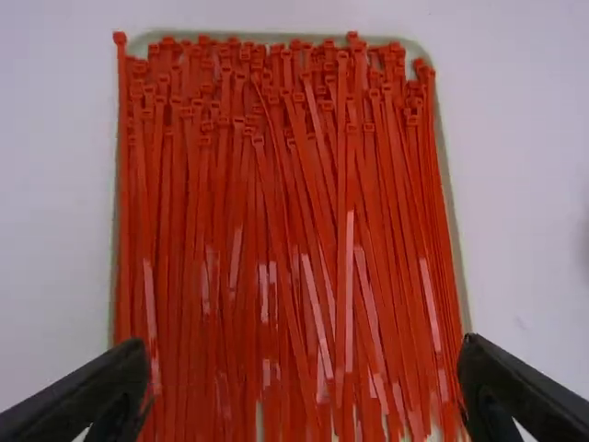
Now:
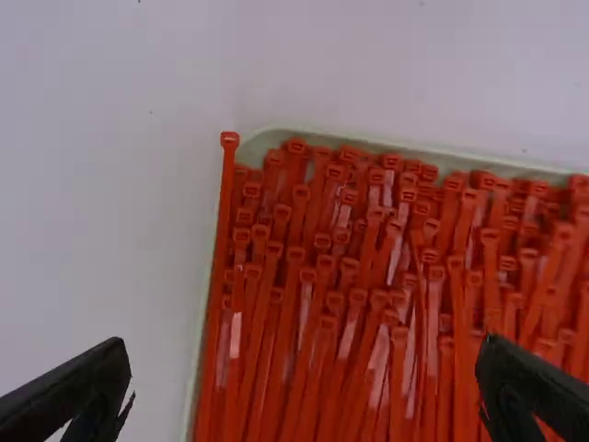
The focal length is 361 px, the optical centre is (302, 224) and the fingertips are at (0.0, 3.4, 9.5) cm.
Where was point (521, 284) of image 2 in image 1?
[330, 99]
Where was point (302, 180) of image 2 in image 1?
[175, 61]
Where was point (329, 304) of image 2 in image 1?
[203, 129]
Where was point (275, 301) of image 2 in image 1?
[167, 133]
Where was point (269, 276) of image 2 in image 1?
[159, 117]
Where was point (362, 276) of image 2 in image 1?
[224, 109]
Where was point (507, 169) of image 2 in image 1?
[312, 37]
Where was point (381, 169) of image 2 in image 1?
[227, 46]
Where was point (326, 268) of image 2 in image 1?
[198, 108]
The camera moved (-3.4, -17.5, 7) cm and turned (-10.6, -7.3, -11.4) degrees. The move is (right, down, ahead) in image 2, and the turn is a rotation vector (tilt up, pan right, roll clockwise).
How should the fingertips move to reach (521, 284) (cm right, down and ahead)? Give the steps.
Same point in image 1: (330, 99)
Lens distortion: small
With the camera's turn undone = (330, 99) rotated by (10.6, 7.3, 11.4) degrees = (416, 28)
Disparity in y = 28 - 284 = -256 px
Pixels from centre = 28 - 224 = -196 px
Depth = (focal length · move down - pixels from centre · move ahead) / disparity = (361 · (-17.5) - (-196) · 7) / (-256) = (-6317.5 - (-1372)) / (-256) = -4945.5 / (-256) = 19.3 cm
Right of the camera ≈ 11.9 cm
Down from the camera ≈ 3.3 cm
Offset = (right, down, depth) - fingertips = (11.9, 3.3, 19.3) - (0.0, 3.4, 9.5) = (11.9, -0.1, 9.8) cm
Between the fingers? no
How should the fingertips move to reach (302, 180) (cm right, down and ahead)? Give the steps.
Same point in image 1: (175, 61)
Lens distortion: small
With the camera's turn undone = (175, 61) rotated by (10.6, 7.3, 11.4) degrees = (257, -41)
Disparity in y = -41 - 180 = -221 px
Pixels from centre = -41 - 224 = -265 px
Depth = (focal length · move down - pixels from centre · move ahead) / disparity = (361 · (-17.5) - (-265) · 7) / (-221) = (-6317.5 - (-1855)) / (-221) = -4462.5 / (-221) = 20.2 cm
Right of the camera = (x - centre x) · depth / focal length = (302 - 302) · 20.2 / 361 = 0.0 cm
Down from the camera = (y - centre y) · depth / focal length = (180 - 224) · 20.2 / 361 = -2.5 cm
Offset = (right, down, depth) - fingertips = (0.0, -2.5, 20.2) - (0.0, 3.4, 9.5) = (0.0, -5.9, 10.7) cm
Between the fingers? no
